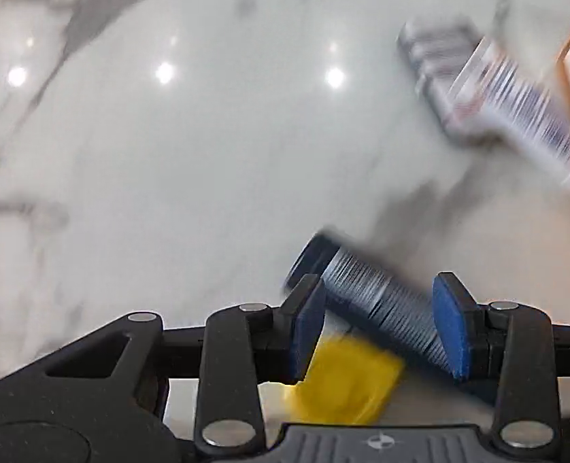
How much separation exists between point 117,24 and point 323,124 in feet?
0.579

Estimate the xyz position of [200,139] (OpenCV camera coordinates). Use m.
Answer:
(-0.054, -0.056, 0.311)

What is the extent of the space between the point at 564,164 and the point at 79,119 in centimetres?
31.8

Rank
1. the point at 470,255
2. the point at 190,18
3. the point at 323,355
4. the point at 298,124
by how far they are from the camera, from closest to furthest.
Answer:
the point at 323,355 → the point at 470,255 → the point at 298,124 → the point at 190,18

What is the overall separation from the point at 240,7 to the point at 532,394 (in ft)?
1.153

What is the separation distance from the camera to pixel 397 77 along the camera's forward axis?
33.7 centimetres

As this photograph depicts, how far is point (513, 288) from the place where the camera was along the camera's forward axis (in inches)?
11.14

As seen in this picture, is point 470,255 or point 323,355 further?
point 470,255

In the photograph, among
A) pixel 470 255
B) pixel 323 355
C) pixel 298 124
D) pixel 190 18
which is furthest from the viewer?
pixel 190 18

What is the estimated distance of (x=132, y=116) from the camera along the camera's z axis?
1.033ft

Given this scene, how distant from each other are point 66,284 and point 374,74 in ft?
0.798

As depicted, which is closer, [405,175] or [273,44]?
[405,175]

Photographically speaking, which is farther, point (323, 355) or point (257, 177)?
point (257, 177)

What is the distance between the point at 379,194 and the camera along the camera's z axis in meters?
0.303

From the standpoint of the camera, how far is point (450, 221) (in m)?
0.298

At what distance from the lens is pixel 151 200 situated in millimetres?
295

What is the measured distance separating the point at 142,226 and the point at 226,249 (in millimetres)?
52

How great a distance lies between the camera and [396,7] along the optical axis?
1.193 ft

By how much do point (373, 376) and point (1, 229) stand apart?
23.4cm

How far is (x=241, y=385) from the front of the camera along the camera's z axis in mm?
79

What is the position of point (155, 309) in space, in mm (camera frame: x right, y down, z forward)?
(-72, 43, 272)

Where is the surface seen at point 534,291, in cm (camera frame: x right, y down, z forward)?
(15.0, 4.0, 28.2)

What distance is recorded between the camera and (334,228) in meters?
0.294
